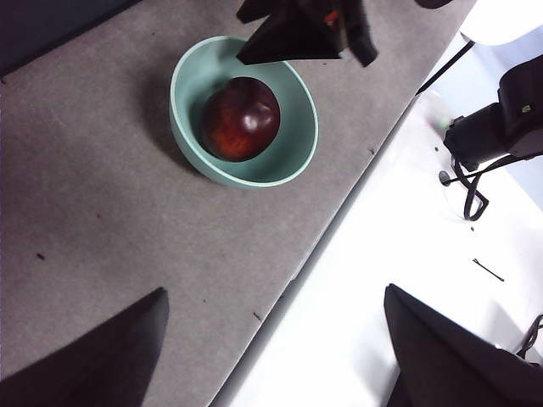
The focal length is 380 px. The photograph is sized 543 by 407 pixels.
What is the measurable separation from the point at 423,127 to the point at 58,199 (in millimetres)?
396

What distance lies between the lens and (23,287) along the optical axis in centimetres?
24.0

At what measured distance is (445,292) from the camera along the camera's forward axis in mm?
417

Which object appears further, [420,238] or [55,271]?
[420,238]

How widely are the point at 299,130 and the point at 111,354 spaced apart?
25.6 centimetres

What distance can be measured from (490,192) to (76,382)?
532mm

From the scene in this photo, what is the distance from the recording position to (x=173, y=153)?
0.308 m

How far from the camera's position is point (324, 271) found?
0.349 meters

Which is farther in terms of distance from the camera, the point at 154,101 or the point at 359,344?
the point at 359,344

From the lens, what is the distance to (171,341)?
0.274 m

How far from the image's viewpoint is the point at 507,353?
0.262 ft

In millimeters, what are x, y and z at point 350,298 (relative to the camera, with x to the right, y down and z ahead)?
(67, 87, 355)

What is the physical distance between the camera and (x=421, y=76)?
492 millimetres

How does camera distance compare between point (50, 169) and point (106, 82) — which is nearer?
point (50, 169)

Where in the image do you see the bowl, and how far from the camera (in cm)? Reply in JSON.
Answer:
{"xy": [293, 165], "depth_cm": 30.1}

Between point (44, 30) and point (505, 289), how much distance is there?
0.532 meters

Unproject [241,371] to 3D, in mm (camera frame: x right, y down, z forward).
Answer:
(-28, 127, 293)

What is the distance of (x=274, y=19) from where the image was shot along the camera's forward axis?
10.43 inches
